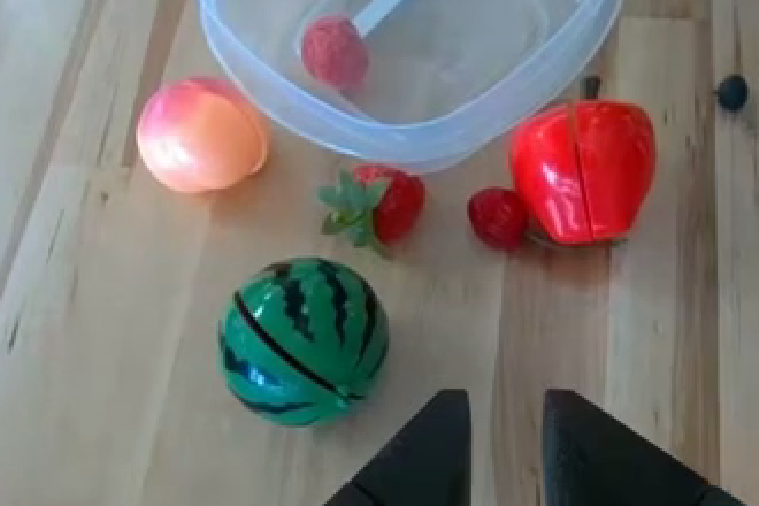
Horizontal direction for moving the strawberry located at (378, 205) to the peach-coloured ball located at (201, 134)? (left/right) left
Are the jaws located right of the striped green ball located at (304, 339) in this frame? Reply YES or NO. YES
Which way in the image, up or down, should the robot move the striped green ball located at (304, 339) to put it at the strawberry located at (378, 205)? up
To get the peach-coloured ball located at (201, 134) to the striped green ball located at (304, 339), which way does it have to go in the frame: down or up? down
